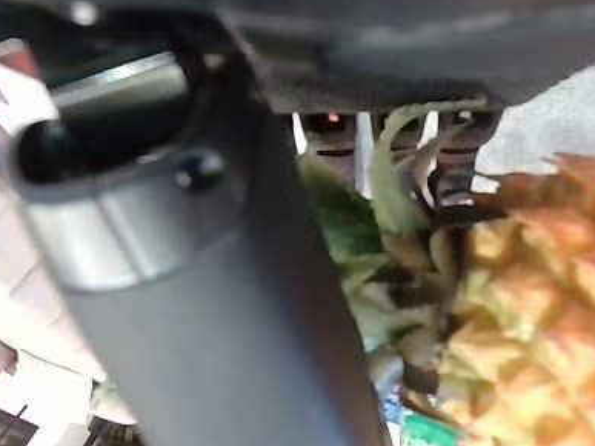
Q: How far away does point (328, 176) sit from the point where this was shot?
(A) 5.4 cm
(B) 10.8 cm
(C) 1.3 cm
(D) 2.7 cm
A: (B)
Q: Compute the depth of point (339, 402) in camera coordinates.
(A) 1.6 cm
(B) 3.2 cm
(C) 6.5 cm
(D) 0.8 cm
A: (C)
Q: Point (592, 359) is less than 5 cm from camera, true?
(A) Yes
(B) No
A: (B)
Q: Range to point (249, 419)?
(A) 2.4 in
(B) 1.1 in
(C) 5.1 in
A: (A)
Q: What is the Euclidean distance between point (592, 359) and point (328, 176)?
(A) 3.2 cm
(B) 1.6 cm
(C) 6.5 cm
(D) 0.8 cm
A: (C)
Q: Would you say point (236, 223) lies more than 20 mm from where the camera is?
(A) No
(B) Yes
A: (B)
